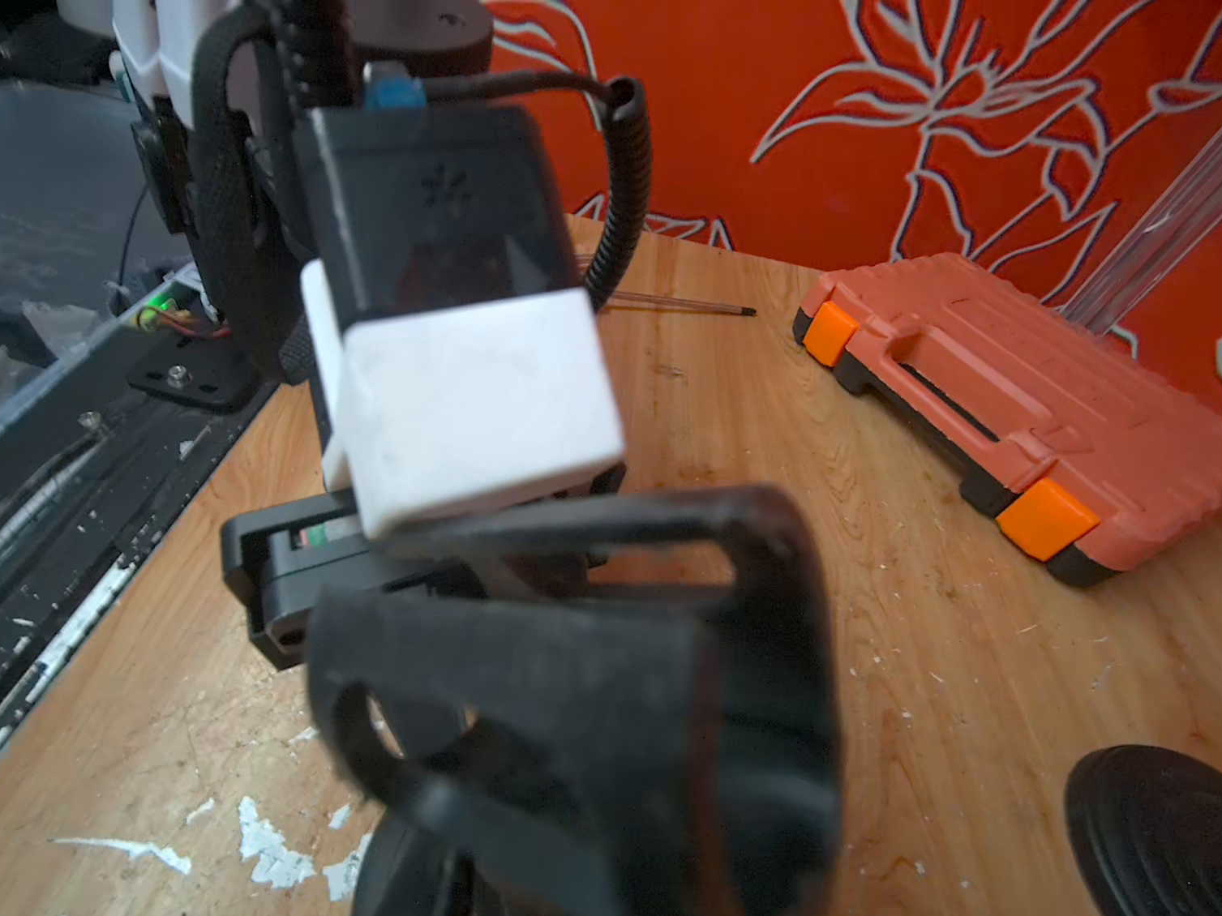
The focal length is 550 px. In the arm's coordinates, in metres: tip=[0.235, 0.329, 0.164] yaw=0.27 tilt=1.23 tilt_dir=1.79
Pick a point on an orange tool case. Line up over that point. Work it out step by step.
Orange tool case: pixel (1008, 421)
Where the gripper would land: (485, 914)
Gap right in the picture ≈ 0.329 m
Gap up in the picture ≈ 0.254 m
Picture right, in the arm's axes = (cos(yaw), sin(yaw)) = (cos(0.27), sin(0.27)) = (0.964, 0.267)
Picture up, in the arm's axes = (-sin(yaw), cos(yaw)) = (-0.267, 0.964)
Move = gap right × picture right + gap up × picture up = 0.329 × (0.964, 0.267) + 0.254 × (-0.267, 0.964) = (0.249, 0.333) m
Target = tip + move = (0.235, 0.329) + (0.249, 0.333) = (0.484, 0.662) m
Distance to move = √(0.249² + 0.333²) = 0.416 m
Lined up before the move (within 0.02 m)? 0.416 ≥ 0.02, so no
